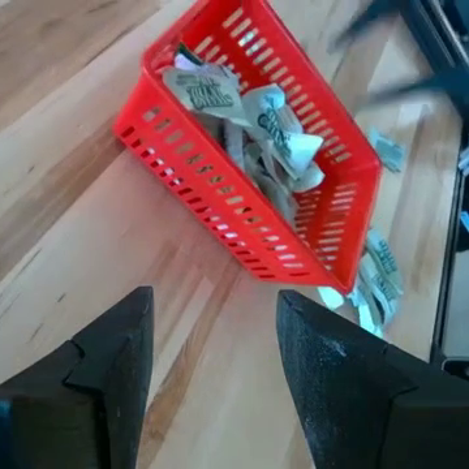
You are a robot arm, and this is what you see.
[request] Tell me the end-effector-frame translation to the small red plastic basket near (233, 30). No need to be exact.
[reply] Right by 0.02 metres, up by 0.09 metres, forward by 0.18 metres.
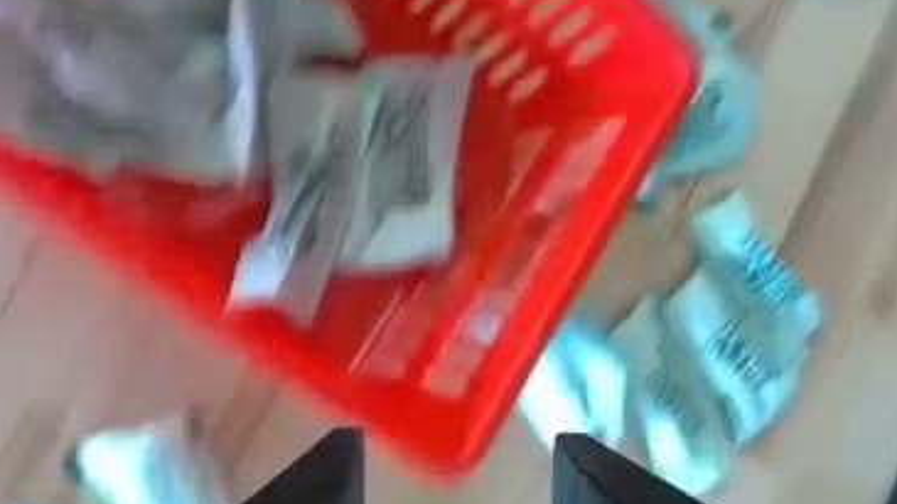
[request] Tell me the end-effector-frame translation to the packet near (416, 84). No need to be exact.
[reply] Left by 0.01 metres, up by 0.05 metres, forward by 0.13 metres.
